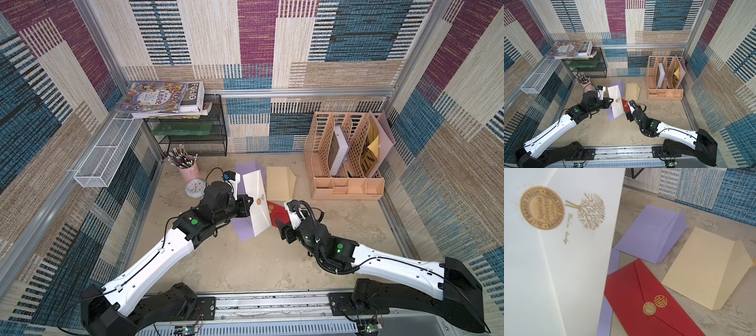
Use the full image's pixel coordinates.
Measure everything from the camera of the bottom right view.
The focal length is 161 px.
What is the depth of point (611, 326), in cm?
28.6
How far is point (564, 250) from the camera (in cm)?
12.0
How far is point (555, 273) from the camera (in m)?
0.118
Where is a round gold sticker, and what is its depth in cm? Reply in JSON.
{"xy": [542, 207], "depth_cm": 10.8}
